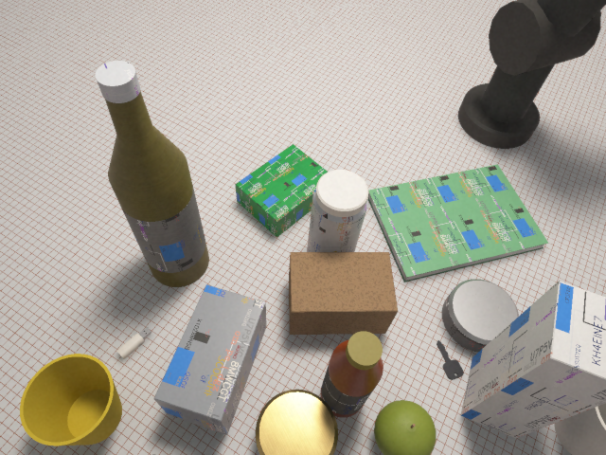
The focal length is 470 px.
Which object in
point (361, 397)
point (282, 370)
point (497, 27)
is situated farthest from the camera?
point (497, 27)

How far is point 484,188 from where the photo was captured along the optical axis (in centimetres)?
69.3

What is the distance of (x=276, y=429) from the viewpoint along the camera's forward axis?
480 mm

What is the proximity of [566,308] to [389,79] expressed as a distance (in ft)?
1.85

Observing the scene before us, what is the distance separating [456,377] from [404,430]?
0.12 m

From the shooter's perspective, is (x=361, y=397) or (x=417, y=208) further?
(x=417, y=208)

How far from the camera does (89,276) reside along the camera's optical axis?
60.0 cm

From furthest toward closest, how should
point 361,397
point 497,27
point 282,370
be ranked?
point 497,27 > point 282,370 > point 361,397

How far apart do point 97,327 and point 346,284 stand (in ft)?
0.99

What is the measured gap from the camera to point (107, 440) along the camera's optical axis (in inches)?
19.64

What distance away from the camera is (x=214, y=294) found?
515 millimetres

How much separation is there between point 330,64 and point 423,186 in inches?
12.17

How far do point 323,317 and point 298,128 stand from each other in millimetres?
349

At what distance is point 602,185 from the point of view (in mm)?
728

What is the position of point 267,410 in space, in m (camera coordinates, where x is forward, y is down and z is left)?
(0.490, 0.190, 0.037)

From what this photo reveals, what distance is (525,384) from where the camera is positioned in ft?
1.34

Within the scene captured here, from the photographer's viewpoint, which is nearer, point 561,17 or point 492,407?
point 492,407

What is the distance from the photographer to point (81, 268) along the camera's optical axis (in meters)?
0.60

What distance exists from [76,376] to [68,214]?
0.25 meters

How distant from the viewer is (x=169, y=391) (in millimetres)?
458

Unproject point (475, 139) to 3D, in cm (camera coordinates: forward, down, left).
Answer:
(76.0, -14.1, -27.8)

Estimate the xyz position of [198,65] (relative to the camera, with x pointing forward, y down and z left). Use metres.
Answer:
(0.830, -0.283, 0.184)
